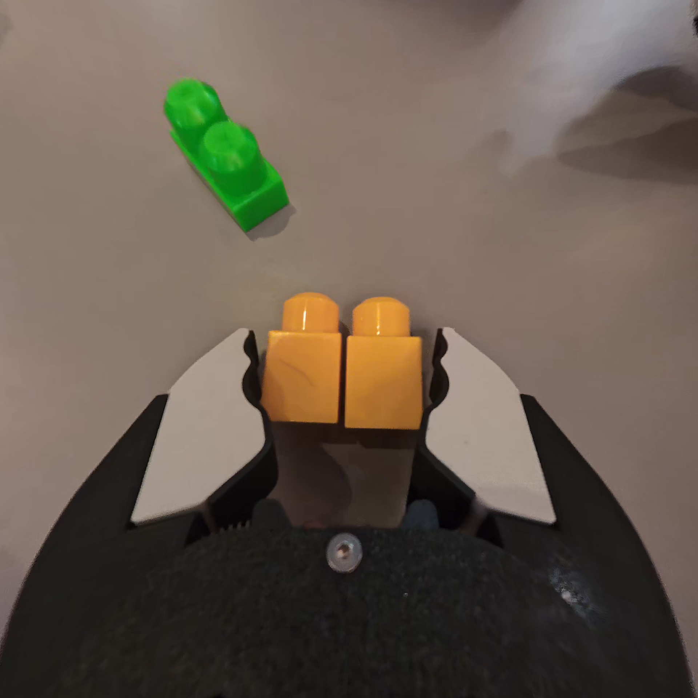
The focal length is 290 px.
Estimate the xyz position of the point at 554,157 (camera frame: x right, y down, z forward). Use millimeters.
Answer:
(124, -115, 177)

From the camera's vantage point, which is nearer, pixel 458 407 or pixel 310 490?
pixel 458 407

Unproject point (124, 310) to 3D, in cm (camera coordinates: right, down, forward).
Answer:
(-12.3, -2.1, 16.1)

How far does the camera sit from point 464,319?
0.16 m

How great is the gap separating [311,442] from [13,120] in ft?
0.90

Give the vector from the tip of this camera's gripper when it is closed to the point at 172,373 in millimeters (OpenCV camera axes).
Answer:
(-91, 22, 11)

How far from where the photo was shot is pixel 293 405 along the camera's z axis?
0.389 feet

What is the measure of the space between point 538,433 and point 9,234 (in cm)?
27.9

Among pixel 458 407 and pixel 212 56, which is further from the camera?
pixel 212 56

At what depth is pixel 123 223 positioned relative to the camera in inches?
6.74

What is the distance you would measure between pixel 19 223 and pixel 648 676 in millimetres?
293

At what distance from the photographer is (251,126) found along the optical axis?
184mm

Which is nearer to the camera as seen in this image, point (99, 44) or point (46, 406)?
point (46, 406)

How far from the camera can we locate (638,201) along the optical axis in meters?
0.17

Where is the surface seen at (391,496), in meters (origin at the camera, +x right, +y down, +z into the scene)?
(0.020, 0.071, 0.141)

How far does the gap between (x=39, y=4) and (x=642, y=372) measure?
0.45m

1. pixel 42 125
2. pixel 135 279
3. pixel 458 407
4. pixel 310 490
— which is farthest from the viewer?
pixel 42 125

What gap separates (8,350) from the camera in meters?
0.16

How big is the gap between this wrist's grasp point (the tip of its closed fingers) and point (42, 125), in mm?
237

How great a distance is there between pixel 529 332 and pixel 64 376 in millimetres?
247

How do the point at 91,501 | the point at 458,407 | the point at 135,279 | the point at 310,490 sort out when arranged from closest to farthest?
1. the point at 91,501
2. the point at 458,407
3. the point at 310,490
4. the point at 135,279

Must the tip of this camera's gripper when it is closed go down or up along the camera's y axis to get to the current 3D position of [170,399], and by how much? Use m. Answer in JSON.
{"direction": "down", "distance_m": 0.024}

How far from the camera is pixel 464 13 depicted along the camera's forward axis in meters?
0.20

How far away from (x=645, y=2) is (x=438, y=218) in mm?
221

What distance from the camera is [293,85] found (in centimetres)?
18.9

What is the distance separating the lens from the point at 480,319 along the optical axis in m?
0.16

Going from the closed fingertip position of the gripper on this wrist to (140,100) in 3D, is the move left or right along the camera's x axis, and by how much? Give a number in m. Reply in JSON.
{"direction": "left", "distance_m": 0.133}
